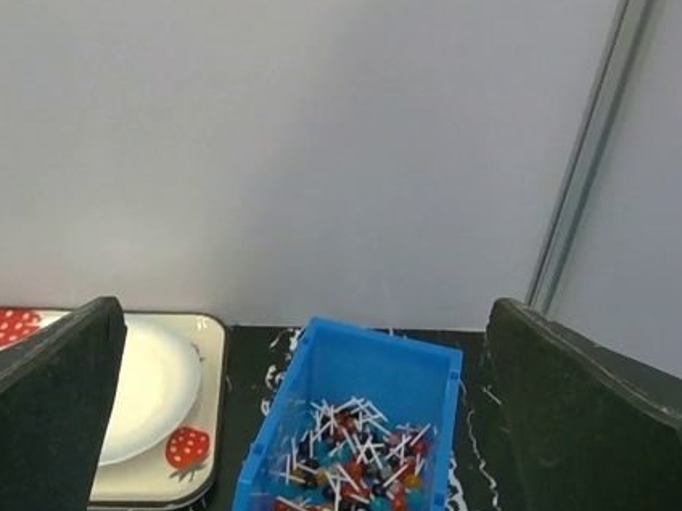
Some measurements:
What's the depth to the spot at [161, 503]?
The spot at [161, 503] has a depth from the camera of 559 millimetres.
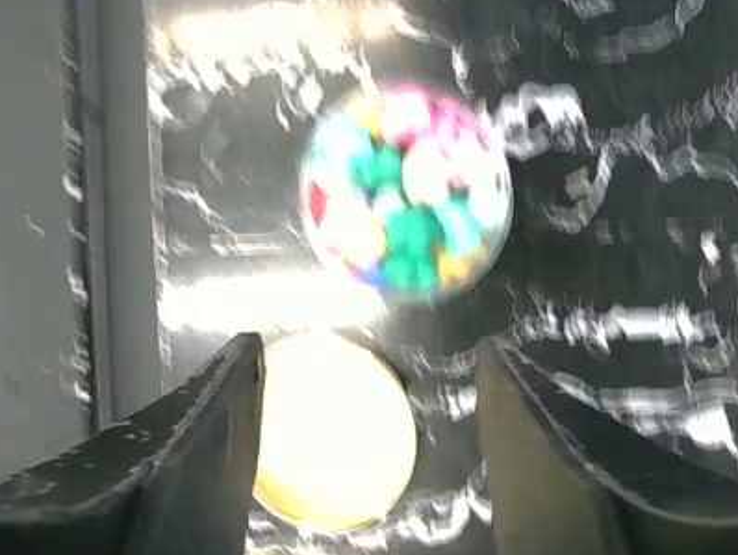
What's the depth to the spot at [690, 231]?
The spot at [690, 231] has a depth from the camera of 324 millimetres.
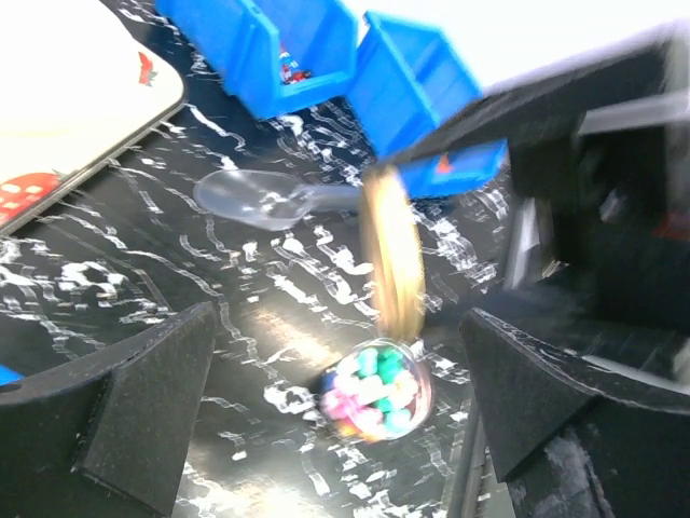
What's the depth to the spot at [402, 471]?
The spot at [402, 471] has a depth from the camera of 390 millimetres.
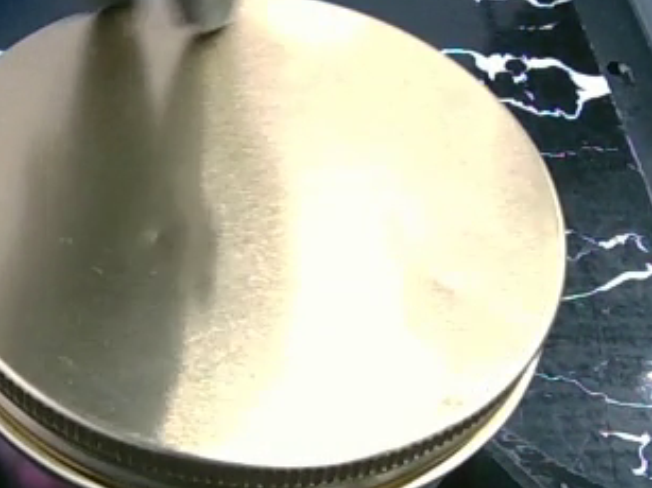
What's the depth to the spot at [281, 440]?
The spot at [281, 440] has a depth from the camera of 84 millimetres.
